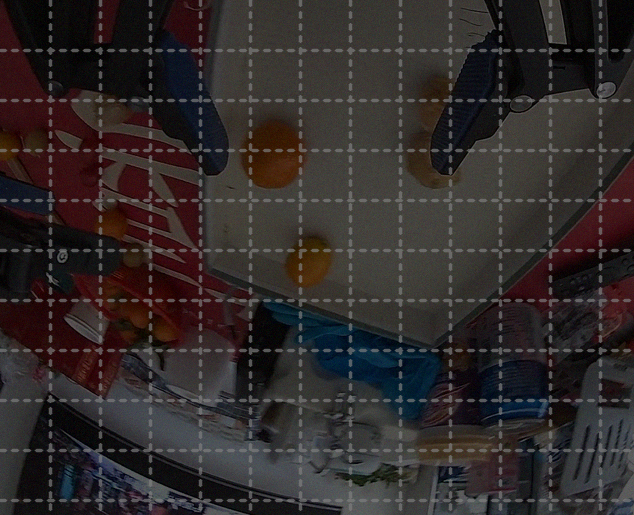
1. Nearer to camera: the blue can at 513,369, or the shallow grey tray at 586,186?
the shallow grey tray
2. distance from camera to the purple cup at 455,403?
25.0 cm
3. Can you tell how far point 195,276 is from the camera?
34.4 cm
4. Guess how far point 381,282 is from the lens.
26.8 cm
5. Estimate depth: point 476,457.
21.6 cm
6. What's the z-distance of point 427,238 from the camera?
22.0 cm
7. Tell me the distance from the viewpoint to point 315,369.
30.3 cm
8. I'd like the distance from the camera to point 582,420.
18.7 cm
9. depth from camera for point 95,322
40.0 cm
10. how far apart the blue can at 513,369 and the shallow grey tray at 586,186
15.3 cm
